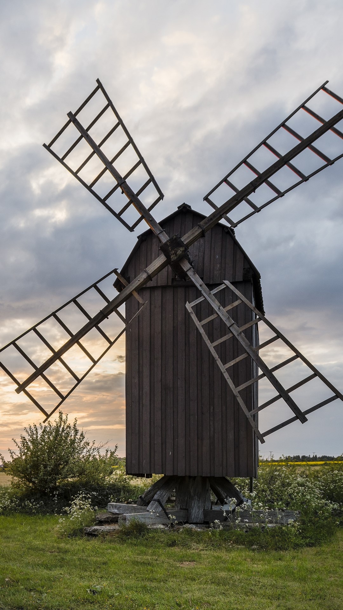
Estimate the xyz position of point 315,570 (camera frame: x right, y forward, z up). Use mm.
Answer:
(2336, 7883, -4293)

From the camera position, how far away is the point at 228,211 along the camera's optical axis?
11.1 m

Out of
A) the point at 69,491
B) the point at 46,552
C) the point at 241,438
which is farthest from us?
the point at 69,491

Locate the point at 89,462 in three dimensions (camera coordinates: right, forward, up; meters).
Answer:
(-2.61, 15.43, -4.98)

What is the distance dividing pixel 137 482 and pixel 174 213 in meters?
9.95

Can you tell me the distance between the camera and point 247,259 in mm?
11398

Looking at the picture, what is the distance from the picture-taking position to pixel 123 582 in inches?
273

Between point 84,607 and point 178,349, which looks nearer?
point 84,607

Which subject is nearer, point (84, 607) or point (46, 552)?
point (84, 607)

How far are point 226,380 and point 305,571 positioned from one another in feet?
13.2

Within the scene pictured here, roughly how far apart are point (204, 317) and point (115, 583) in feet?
19.8

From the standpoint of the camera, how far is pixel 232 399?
10.9 meters

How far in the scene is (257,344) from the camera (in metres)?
13.6

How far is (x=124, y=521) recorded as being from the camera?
10422 millimetres

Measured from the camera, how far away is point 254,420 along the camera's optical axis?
11.9m

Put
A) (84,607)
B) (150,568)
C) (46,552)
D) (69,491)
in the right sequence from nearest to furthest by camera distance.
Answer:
(84,607)
(150,568)
(46,552)
(69,491)

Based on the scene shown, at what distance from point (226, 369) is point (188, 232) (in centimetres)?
339

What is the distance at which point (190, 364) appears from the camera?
11344 millimetres

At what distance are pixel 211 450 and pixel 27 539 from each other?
14.2 ft

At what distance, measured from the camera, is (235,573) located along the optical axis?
7.52m

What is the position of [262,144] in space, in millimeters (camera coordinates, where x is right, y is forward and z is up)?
(2103, 11219, 3690)

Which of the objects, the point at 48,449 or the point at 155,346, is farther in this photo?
the point at 48,449

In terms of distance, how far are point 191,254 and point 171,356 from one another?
2.54 m
